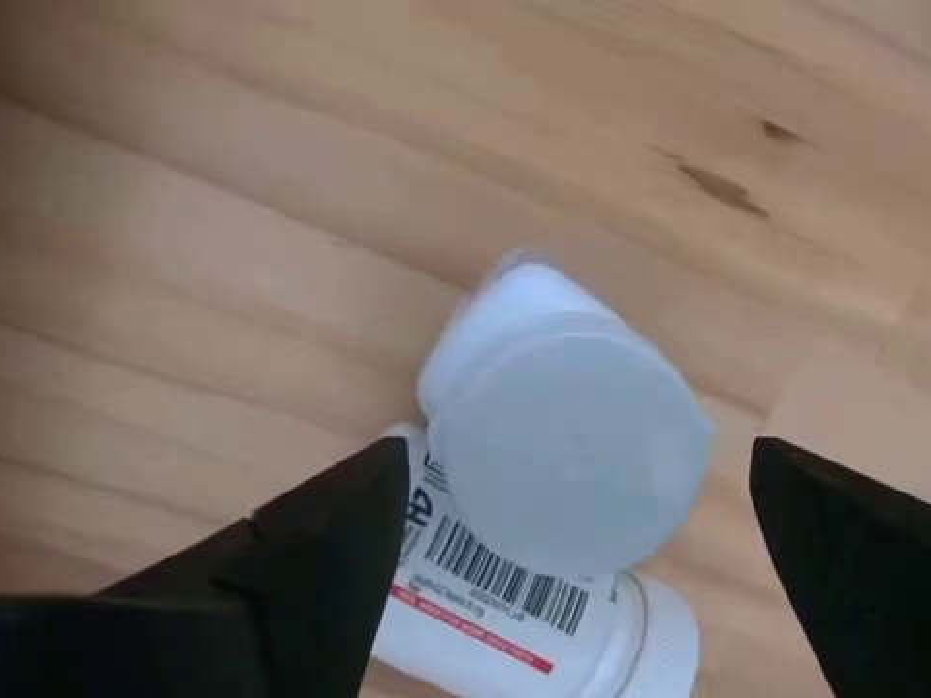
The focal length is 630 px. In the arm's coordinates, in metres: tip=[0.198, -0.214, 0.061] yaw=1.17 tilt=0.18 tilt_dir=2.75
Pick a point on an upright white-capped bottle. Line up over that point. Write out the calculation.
Upright white-capped bottle: pixel (563, 431)
Where the gripper would land: (589, 462)
Gap right in the image ~ -0.005 m
Gap up in the image ~ 0.009 m
Image right, in the arm's axes = (cos(yaw), sin(yaw)) = (cos(1.17), sin(1.17)) = (0.390, 0.921)
Image up, in the arm's axes = (-sin(yaw), cos(yaw)) = (-0.921, 0.390)
Move = gap right * image right + gap up * image up = -0.005 * (0.390, 0.921) + 0.009 * (-0.921, 0.390) = (-0.010, -0.001) m
Target = tip + move = (0.198, -0.214) + (-0.010, -0.001) = (0.188, -0.215) m
Length of the move = sqrt((-0.010)**2 + (-0.001)**2) = 0.010 m
Lined up before the move (within 0.02 m)? 0.010 < 0.02, so yes
